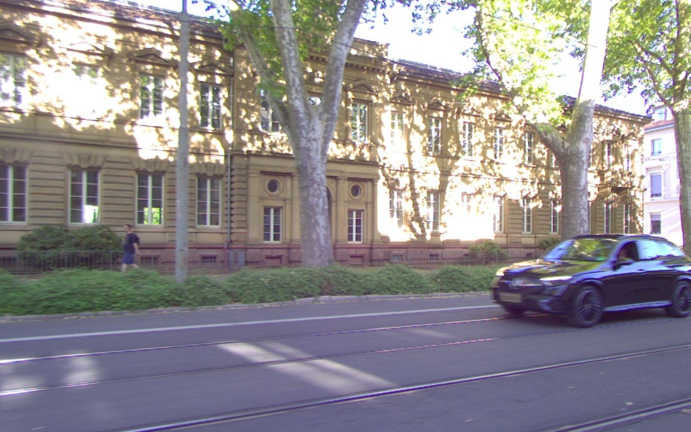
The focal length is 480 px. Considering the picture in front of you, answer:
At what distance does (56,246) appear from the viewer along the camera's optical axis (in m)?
16.8

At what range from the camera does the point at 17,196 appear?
22187 millimetres

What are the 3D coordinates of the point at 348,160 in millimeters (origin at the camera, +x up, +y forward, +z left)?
(2675, 24205, -174)

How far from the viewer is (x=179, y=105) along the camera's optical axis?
36.5ft

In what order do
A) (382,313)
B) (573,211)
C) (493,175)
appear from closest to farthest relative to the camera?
(382,313) → (573,211) → (493,175)

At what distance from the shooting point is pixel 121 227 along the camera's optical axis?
66.8 feet

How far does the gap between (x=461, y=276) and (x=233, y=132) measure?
12923mm

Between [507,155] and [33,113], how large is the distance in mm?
25010

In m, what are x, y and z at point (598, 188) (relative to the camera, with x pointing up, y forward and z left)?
(1.90, 32.82, -17.71)

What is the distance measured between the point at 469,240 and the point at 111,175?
59.7 feet

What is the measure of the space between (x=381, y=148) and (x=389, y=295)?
14.7 m

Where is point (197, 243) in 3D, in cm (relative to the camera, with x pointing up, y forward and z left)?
(-121, 2172, 668)

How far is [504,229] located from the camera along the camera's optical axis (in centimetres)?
2990

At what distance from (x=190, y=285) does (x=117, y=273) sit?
1.61 metres

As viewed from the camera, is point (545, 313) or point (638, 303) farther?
point (638, 303)

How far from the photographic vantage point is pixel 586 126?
54.2ft

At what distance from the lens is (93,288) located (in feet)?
32.3

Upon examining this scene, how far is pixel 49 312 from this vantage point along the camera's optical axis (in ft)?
28.3

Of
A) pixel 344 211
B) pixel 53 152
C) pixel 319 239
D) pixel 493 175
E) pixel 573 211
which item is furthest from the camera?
pixel 493 175

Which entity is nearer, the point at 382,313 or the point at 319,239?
the point at 382,313

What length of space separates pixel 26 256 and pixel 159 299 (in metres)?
10.4

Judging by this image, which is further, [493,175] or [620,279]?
[493,175]

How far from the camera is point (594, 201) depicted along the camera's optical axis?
108 feet
